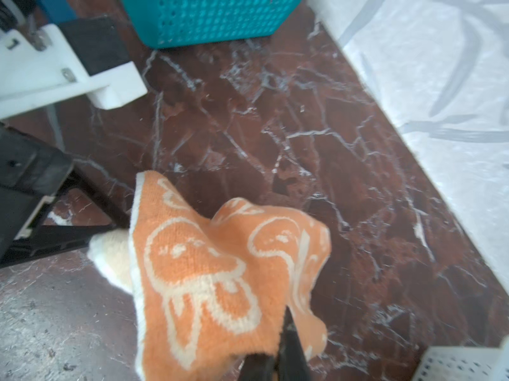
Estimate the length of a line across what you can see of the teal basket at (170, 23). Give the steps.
Physical span ≈ 19.1 cm
Edges: (133, 24), (281, 24)
Apparent span = 281 - 133 = 148 px
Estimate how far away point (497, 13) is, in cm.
27.9
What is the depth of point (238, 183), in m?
0.272
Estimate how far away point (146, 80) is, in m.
0.257
